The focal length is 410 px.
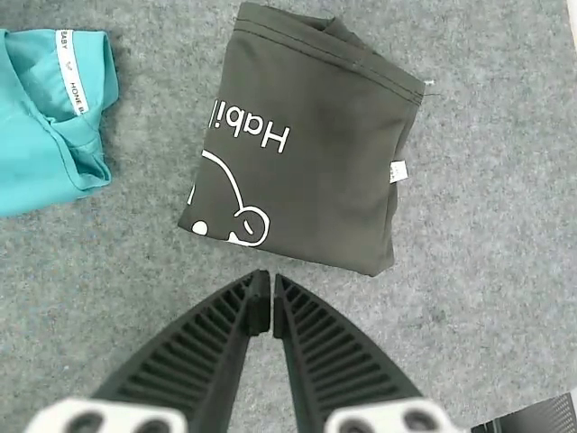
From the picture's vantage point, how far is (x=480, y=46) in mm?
358

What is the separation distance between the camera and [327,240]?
29.5cm

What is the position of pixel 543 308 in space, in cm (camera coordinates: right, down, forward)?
(22.5, 8.3, 37.3)

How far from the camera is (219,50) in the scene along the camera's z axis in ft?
0.977

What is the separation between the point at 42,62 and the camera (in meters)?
0.252

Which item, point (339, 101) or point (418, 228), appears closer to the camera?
point (339, 101)

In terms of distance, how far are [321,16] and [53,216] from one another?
0.243 metres

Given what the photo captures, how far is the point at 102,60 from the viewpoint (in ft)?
0.852

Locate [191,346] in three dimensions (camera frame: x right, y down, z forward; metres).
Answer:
(-0.025, 0.031, 0.097)

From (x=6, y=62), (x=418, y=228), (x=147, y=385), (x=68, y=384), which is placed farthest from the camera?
(x=418, y=228)

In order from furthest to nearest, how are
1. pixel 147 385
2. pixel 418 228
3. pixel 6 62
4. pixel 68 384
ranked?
pixel 418 228
pixel 68 384
pixel 6 62
pixel 147 385

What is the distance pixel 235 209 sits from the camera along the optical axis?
28.2 cm

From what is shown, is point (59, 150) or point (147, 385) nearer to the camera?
point (147, 385)

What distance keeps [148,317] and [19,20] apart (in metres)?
0.214

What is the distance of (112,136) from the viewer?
27.7cm

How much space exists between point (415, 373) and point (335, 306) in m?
0.091

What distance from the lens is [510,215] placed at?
36.6cm

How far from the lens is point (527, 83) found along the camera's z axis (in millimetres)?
371

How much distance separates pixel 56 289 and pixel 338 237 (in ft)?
0.632

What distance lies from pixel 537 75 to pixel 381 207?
0.696 feet

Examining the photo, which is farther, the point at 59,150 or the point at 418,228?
the point at 418,228

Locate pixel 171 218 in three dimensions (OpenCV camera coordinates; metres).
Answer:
(-0.089, 0.001, 0.287)

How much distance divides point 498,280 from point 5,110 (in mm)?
391
